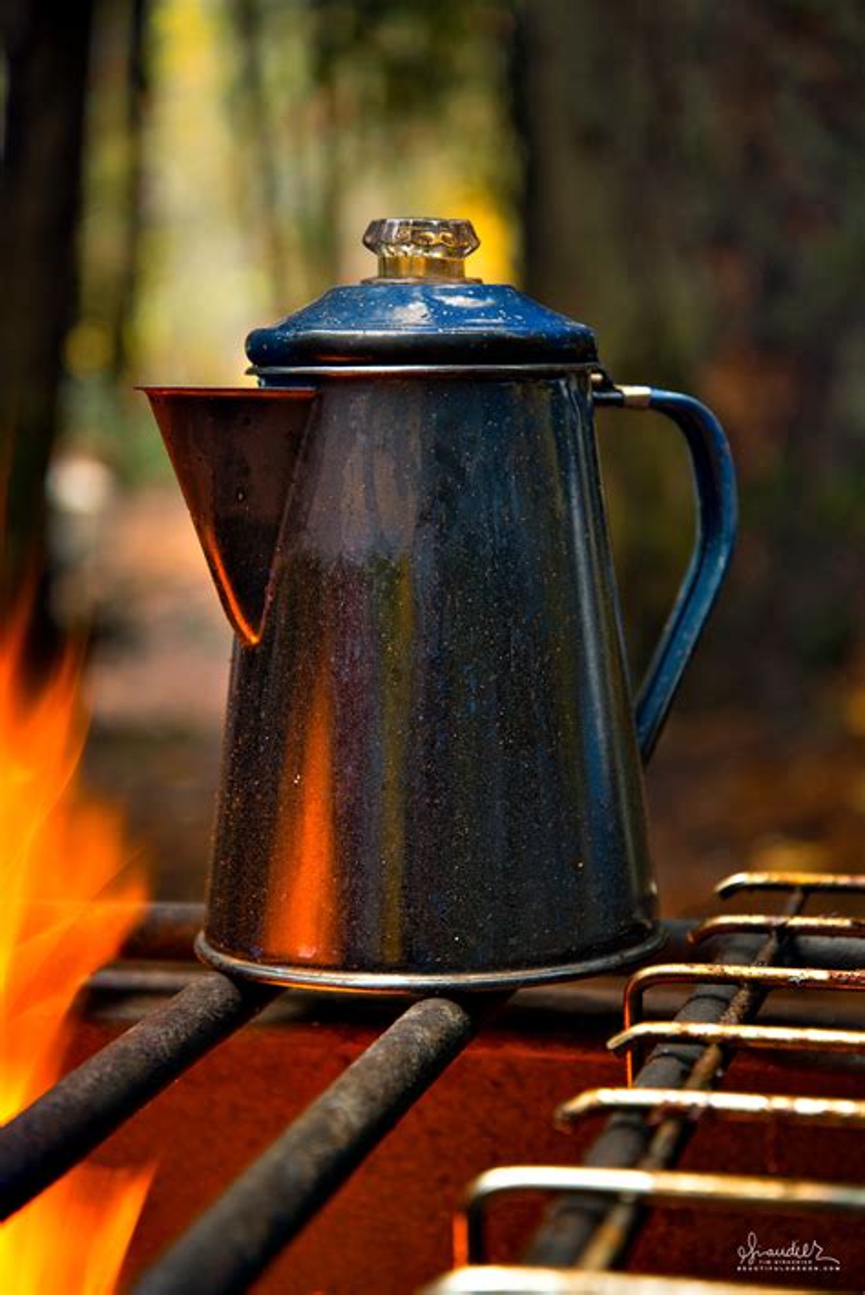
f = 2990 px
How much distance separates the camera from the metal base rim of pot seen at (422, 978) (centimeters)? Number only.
85.3

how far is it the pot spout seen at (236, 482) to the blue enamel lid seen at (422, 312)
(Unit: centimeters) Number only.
7.3

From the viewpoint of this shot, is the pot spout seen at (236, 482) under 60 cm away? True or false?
false

